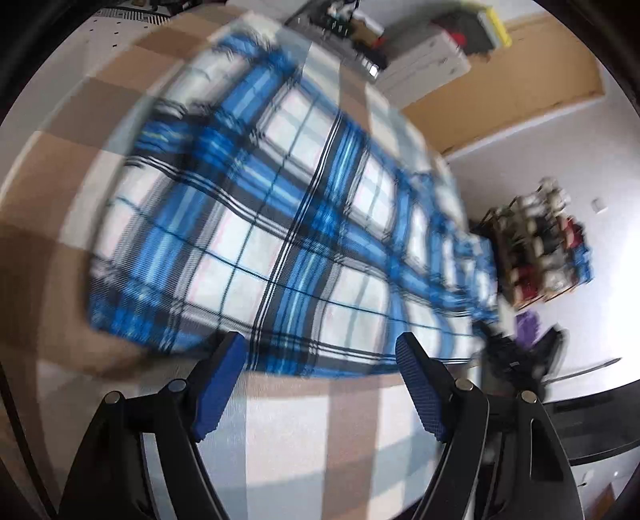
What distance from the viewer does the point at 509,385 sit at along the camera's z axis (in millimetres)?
291

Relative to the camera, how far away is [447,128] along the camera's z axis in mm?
1607

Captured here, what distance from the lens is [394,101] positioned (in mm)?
1073

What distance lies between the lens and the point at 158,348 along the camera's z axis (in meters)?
0.103

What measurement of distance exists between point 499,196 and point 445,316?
1.820m

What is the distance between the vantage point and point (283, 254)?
0.545 feet

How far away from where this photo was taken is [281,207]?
16.9 centimetres

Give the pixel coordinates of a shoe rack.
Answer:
[544, 248]

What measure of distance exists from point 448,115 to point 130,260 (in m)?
2.199

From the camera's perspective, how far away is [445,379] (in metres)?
0.077

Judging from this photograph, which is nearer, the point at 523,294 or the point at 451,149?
the point at 523,294

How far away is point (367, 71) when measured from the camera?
0.764 meters

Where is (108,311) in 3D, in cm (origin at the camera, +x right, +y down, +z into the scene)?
(-10.0, 1.8, 8.4)

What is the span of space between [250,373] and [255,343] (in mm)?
26

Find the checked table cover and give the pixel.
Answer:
(352, 420)

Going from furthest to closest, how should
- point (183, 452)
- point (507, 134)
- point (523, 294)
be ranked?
point (507, 134)
point (523, 294)
point (183, 452)

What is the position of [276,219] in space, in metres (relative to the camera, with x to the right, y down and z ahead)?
(-0.029, -0.037, 0.166)

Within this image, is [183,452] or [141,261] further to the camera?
[141,261]

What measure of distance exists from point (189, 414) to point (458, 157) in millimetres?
2503
